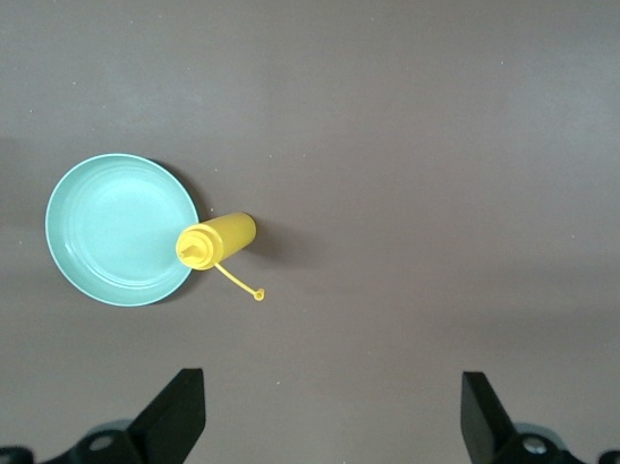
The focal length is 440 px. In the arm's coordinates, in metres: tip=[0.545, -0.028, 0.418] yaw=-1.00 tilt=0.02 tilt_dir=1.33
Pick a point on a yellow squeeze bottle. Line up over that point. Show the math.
Yellow squeeze bottle: at (205, 242)
Going straight down, the gripper lands at: (358, 234)
Error right in the picture ~ -0.148 m
Error up in the picture ~ 0.013 m
Picture right, in the arm's axes = (cos(yaw), sin(yaw)) = (cos(-1.00), sin(-1.00)) = (0.540, -0.841)
Picture up, in the arm's axes = (-sin(yaw), cos(yaw)) = (0.841, 0.540)
Move = error right * picture right + error up * picture up = -0.148 * (0.540, -0.841) + 0.013 * (0.841, 0.540) = (-0.069, 0.131) m
Target = tip + move = (0.545, -0.028) + (-0.069, 0.131) = (0.476, 0.103) m
Distance to move = sqrt((-0.069)**2 + 0.131**2) = 0.148 m
Lined up before the move (within 0.02 m)? 0.148 >= 0.02, so no
